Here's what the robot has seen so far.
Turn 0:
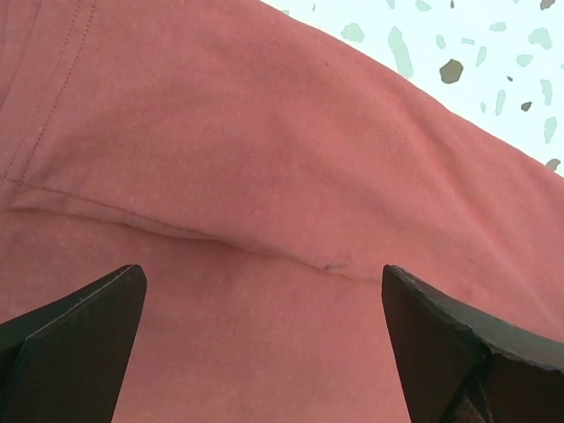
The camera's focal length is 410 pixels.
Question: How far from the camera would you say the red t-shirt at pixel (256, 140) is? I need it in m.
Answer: About 0.217m.

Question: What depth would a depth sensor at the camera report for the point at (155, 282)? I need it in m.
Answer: About 0.204m.

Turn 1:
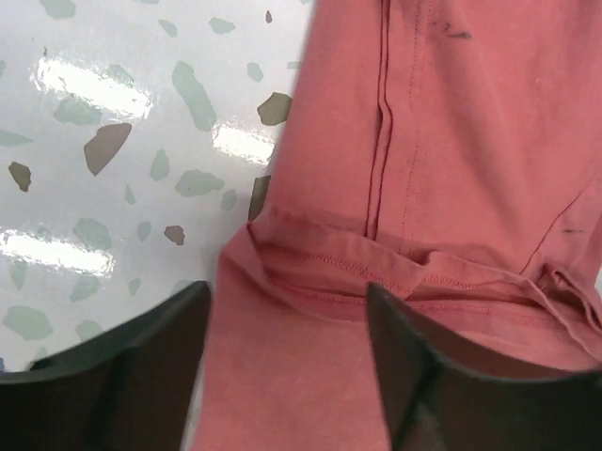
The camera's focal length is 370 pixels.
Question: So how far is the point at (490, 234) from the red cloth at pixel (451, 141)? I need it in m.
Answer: About 0.066m.

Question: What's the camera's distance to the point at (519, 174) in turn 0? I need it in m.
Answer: About 0.278m.

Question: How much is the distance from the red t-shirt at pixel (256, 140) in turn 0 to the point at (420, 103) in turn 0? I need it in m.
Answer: About 0.107m.

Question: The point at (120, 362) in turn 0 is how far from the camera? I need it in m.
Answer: About 0.126m.

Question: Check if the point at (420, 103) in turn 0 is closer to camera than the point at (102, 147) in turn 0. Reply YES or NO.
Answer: NO.

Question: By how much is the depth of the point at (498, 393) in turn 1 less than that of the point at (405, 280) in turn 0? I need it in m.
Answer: 0.076m.

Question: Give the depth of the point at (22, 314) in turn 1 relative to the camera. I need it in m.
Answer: About 0.167m.

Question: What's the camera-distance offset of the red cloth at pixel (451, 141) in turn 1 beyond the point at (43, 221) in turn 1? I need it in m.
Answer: About 0.054m.

